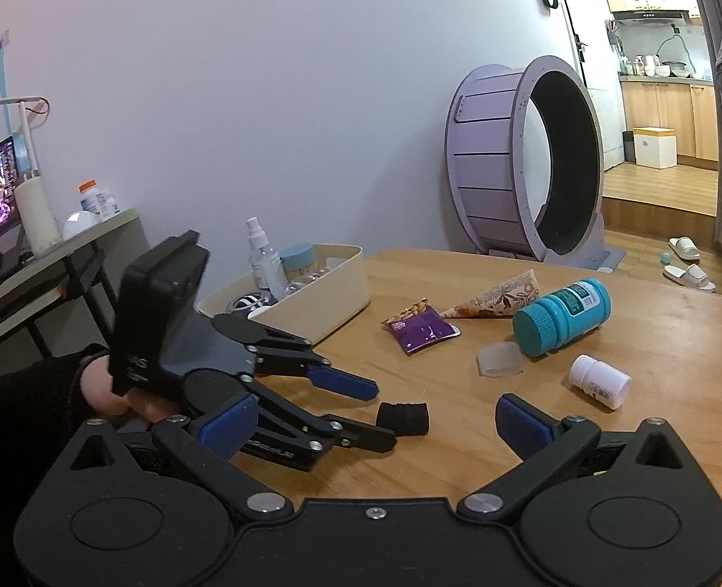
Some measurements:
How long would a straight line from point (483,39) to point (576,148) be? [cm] 64cm
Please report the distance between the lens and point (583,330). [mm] 280mm
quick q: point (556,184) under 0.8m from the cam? no
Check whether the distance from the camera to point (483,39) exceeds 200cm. no
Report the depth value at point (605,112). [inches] 81in
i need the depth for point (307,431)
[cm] 21cm
